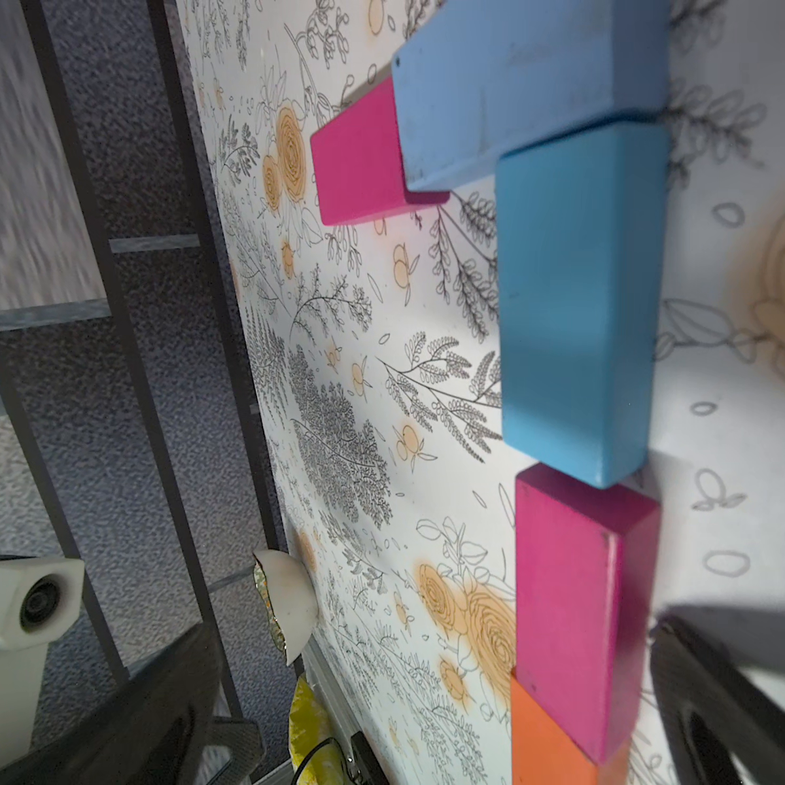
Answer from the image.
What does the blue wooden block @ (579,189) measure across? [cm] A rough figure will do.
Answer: 3 centimeters, roughly.
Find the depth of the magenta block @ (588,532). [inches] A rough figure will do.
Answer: The camera is 4 inches from the magenta block @ (588,532).
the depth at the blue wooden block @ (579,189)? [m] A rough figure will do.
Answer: The depth is 0.08 meters.
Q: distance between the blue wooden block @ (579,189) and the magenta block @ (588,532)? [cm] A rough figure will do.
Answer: Roughly 6 centimeters in a straight line.
